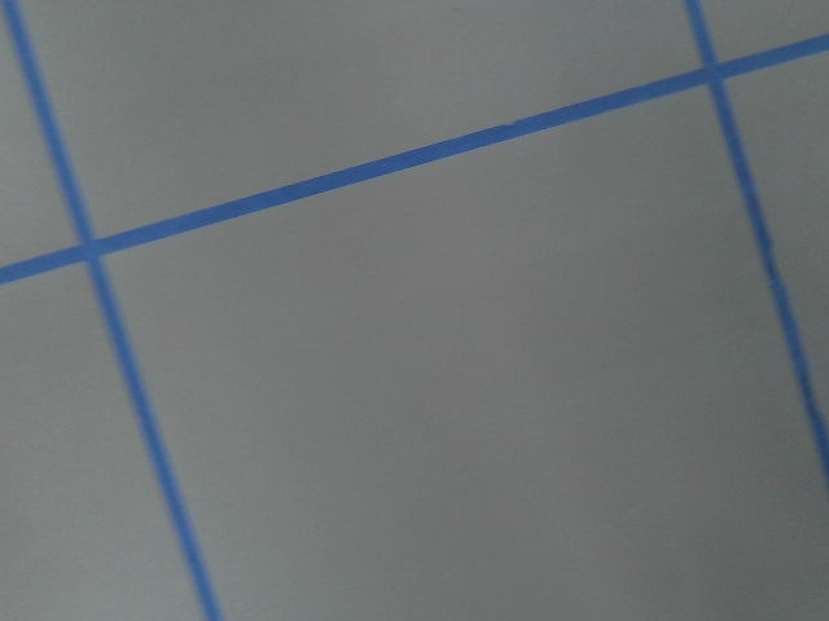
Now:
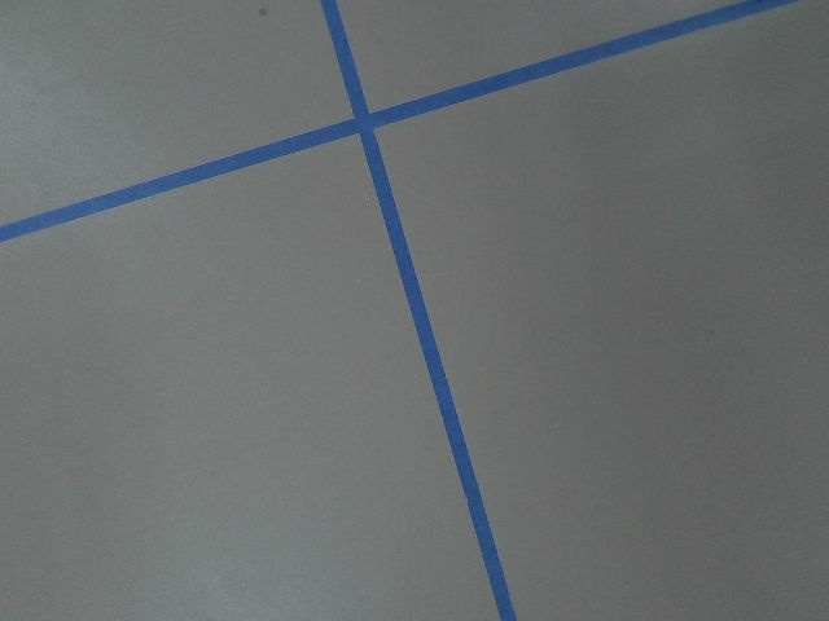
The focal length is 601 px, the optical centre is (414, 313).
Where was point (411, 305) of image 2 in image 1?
[144, 446]
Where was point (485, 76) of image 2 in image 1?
[221, 202]
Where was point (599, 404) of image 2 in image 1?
[344, 545]
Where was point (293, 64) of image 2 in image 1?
[9, 184]
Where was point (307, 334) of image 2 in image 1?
[31, 478]
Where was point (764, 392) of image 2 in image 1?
[512, 529]
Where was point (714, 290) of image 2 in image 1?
[461, 426]
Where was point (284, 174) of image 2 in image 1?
[1, 304]
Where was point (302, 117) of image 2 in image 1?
[20, 242]
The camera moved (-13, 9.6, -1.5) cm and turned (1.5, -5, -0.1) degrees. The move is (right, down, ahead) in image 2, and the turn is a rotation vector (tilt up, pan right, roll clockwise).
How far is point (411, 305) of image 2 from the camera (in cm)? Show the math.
Match in image 1: (144, 446)
Lens distortion: small
Without the rotation = (144, 446) rotated by (-1.5, 5, 0.1) degrees = (203, 457)
Parallax in x = 203 - 411 = -208 px
Pixels from centre = 203 - 414 = -211 px
Depth = (focal length · move right - pixels from centre · move ahead) / parallax = (601 · (-13) - (-211) · (-1.5)) / (-208) = (-7813 - 316.5) / (-208) = -8129.5 / (-208) = 39.1 cm
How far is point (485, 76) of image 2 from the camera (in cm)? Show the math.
Match in image 1: (221, 202)
Lens distortion: small
Without the rotation = (221, 202) rotated by (-1.5, 5, 0.1) degrees = (278, 220)
Parallax in x = 278 - 485 = -207 px
Pixels from centre = 278 - 414 = -136 px
Depth = (focal length · move right - pixels from centre · move ahead) / parallax = (601 · (-13) - (-136) · (-1.5)) / (-207) = (-7813 - 204) / (-207) = -8017 / (-207) = 38.7 cm
